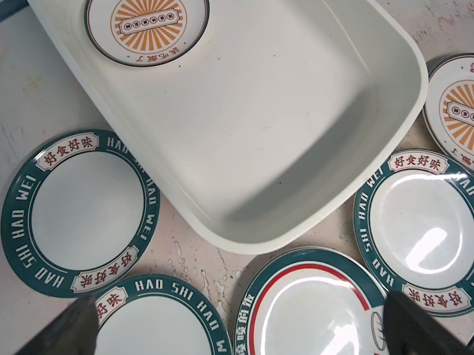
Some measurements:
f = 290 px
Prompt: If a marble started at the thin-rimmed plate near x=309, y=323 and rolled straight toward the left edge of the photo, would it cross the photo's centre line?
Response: yes

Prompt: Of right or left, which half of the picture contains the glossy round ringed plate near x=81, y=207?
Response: left

